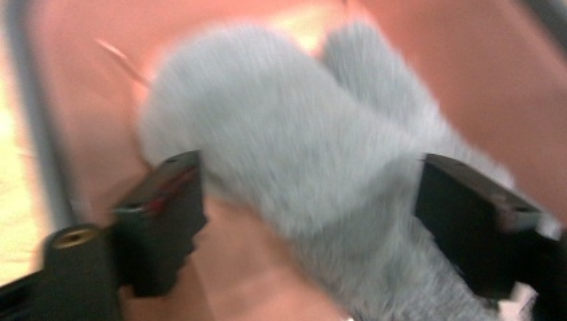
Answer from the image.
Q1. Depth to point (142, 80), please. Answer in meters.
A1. About 0.170 m from the camera.

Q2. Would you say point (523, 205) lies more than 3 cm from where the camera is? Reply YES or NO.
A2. YES

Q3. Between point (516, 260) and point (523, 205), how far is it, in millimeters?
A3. 12 mm

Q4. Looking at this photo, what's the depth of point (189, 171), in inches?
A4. 3.3 in.

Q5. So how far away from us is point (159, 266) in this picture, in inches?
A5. Point (159, 266) sits about 2.6 in away.

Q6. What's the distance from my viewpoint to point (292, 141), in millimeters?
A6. It's about 112 mm away.

